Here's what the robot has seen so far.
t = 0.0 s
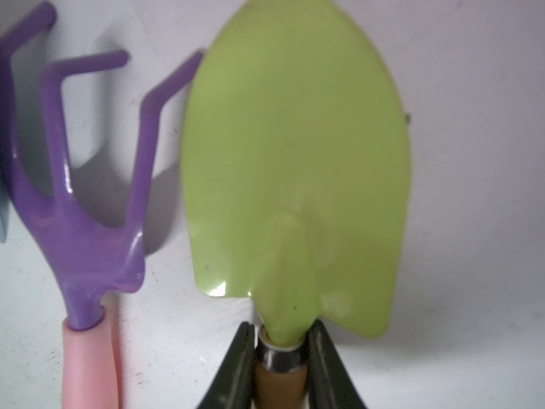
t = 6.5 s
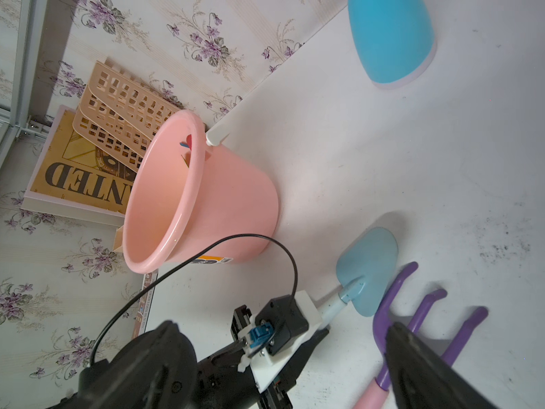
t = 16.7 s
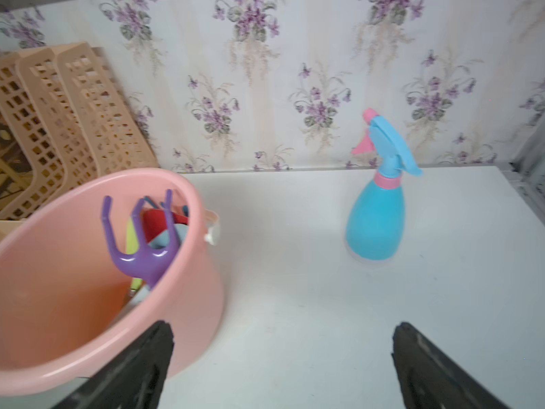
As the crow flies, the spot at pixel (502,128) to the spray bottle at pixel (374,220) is 393 mm.
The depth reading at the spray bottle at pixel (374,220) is 310 mm.
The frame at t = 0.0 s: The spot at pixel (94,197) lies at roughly 87 mm from the camera.
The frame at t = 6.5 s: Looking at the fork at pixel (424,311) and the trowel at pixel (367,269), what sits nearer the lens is the fork.
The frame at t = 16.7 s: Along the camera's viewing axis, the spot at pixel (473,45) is 375 mm out.
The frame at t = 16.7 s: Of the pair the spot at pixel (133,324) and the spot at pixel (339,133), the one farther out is the spot at pixel (339,133).
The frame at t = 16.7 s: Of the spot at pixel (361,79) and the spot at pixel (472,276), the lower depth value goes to the spot at pixel (472,276).
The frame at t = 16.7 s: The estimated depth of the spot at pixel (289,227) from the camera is 440 mm.
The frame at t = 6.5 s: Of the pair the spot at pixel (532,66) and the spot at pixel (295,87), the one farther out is the spot at pixel (295,87).
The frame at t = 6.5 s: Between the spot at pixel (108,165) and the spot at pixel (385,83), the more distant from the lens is the spot at pixel (108,165).
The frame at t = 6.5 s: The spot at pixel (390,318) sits 248 mm from the camera.
